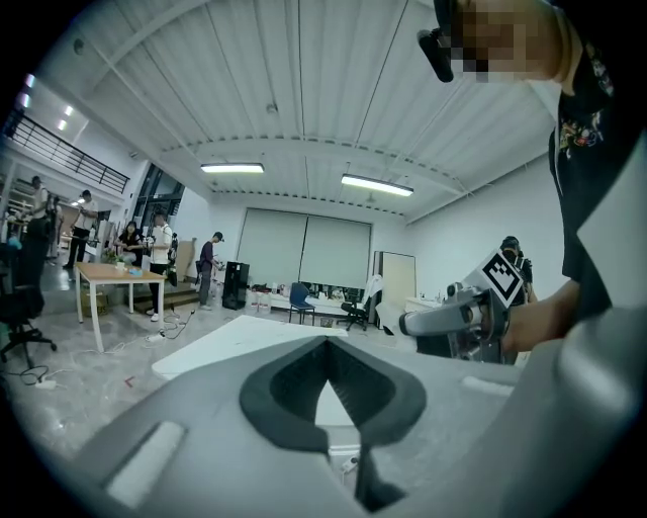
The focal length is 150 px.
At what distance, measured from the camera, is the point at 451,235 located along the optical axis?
8.171ft

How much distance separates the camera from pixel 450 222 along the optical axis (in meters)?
2.520

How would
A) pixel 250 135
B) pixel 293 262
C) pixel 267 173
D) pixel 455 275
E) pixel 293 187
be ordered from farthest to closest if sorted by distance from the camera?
pixel 293 262, pixel 293 187, pixel 267 173, pixel 455 275, pixel 250 135

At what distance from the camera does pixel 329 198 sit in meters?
3.660

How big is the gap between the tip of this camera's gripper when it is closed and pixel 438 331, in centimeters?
12.0

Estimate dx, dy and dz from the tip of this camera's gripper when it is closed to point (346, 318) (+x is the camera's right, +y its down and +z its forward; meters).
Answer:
(0.534, 1.462, 3.650)

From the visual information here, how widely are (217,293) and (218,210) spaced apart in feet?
7.635

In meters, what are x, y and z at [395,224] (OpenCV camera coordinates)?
(1.937, -0.968, 3.920)

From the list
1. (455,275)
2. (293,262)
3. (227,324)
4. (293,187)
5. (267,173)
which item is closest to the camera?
(227,324)

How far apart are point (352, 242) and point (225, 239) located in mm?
3420

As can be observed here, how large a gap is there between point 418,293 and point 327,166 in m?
3.400

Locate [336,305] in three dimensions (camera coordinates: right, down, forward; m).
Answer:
(0.281, 1.171, 3.804)

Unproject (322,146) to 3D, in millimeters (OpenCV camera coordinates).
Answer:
(-31, -1615, 1887)

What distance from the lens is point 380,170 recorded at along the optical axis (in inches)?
90.34

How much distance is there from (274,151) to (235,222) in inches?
100.61

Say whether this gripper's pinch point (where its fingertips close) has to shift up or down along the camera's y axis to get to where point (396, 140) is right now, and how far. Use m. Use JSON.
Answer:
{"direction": "up", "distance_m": 1.630}

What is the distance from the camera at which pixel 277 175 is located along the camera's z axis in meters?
2.845

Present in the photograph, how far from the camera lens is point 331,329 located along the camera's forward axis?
967mm

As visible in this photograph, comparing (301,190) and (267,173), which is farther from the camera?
(301,190)

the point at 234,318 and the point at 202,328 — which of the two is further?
the point at 234,318

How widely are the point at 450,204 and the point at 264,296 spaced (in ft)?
14.482

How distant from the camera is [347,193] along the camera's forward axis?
10.822ft

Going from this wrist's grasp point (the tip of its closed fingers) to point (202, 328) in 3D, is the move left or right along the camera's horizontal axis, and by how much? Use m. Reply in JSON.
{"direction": "left", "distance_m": 1.916}

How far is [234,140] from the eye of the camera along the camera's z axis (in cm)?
181.3

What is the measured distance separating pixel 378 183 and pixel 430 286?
2432mm

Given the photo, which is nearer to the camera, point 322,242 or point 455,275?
point 455,275

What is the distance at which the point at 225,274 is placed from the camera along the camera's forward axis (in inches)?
120.08
